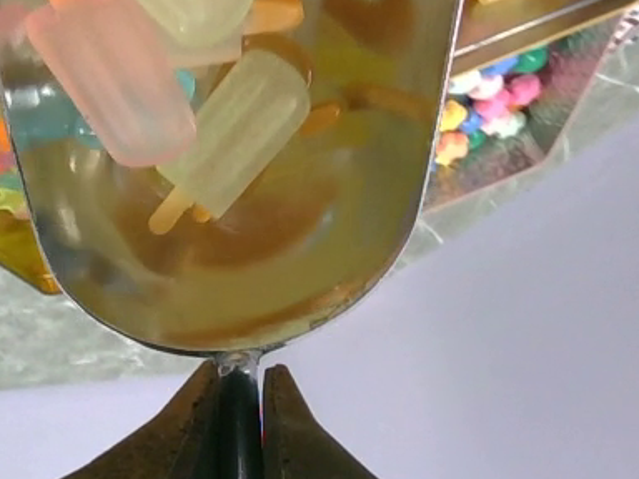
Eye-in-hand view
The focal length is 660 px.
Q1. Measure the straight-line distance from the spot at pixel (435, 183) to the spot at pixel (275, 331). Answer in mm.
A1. roughly 394 millimetres

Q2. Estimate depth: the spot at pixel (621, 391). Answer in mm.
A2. roughly 633 millimetres

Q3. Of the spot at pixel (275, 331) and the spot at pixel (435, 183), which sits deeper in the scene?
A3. the spot at pixel (435, 183)

